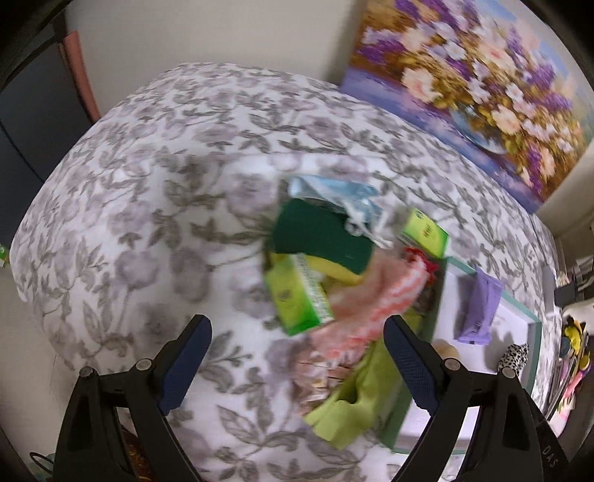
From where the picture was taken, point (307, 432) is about 175 millimeters away.
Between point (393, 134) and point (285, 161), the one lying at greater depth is point (393, 134).
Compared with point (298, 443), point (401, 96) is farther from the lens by 181 millimeters.
